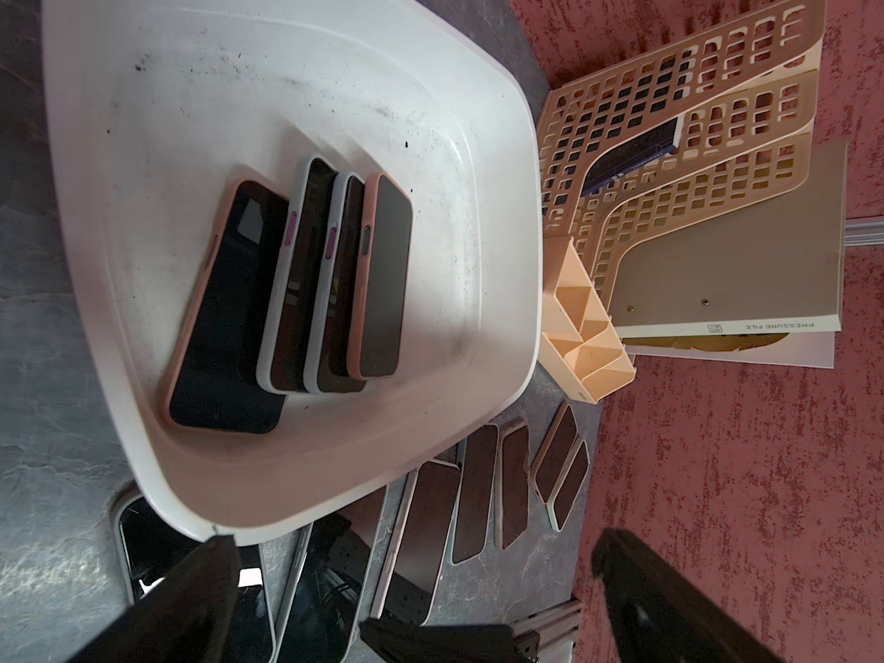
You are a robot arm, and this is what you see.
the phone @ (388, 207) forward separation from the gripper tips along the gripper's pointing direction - 247 mm.
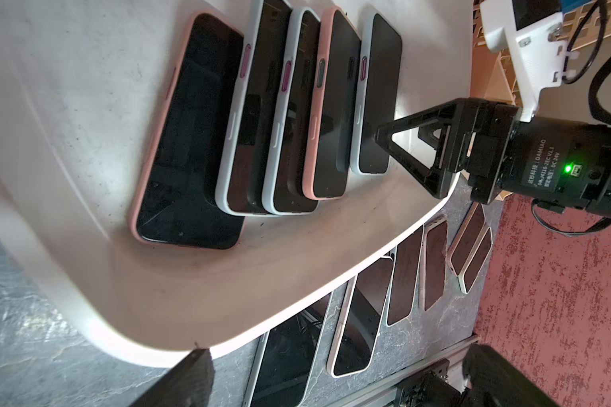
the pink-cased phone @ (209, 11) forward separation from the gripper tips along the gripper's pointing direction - 158 mm.
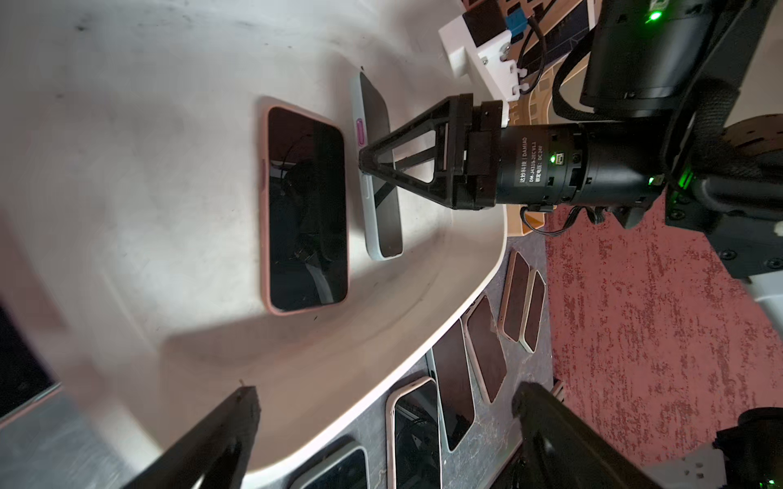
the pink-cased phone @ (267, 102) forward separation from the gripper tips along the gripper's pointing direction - 172 mm.
